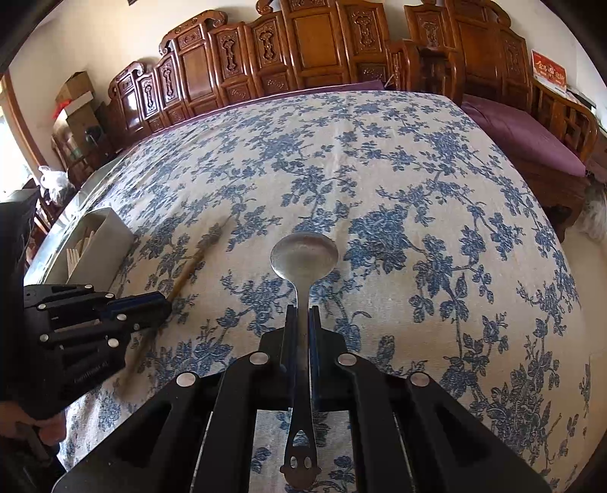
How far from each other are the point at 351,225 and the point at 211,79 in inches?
54.36

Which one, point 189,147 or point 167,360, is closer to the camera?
point 167,360

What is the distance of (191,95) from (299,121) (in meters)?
1.231

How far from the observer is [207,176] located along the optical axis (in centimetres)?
29.0

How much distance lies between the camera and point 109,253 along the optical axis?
0.205 m

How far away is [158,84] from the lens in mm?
1018

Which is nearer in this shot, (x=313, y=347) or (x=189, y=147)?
(x=313, y=347)

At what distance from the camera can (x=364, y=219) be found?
187 millimetres

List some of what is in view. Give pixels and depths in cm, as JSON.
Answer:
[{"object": "table", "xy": [417, 171], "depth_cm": 21.3}, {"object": "chopstick", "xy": [189, 266], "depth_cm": 19.6}]

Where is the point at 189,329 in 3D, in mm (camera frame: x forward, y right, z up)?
(156, -84, -55)

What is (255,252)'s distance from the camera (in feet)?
0.617

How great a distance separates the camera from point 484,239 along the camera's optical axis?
14.9 cm

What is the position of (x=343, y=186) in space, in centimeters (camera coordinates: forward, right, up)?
(21.6, 4.0, 6.7)

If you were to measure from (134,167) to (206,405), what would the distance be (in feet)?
2.063

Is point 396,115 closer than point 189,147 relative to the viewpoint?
Yes

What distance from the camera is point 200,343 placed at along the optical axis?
0.483 feet

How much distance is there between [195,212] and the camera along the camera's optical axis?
0.245 metres

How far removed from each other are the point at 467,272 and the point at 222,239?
20.6 centimetres
